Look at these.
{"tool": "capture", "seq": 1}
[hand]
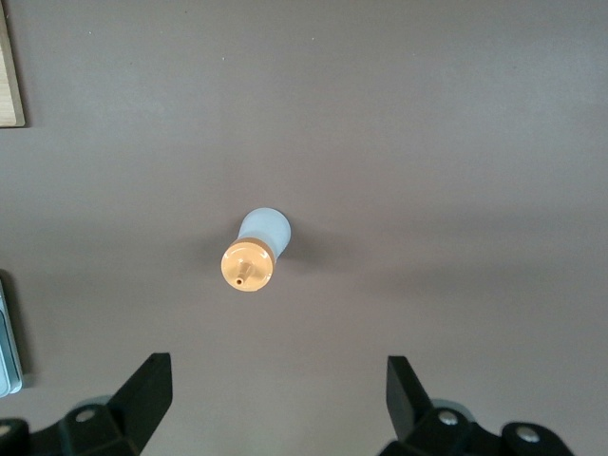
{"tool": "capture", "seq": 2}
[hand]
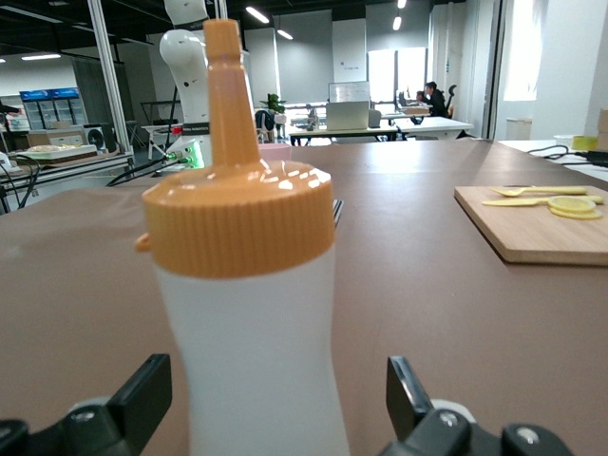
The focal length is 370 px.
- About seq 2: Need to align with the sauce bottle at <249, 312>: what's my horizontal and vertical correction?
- Left 0.2 in, up 1.8 in
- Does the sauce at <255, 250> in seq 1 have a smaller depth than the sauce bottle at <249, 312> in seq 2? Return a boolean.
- False
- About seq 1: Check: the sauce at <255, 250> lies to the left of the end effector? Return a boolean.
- True
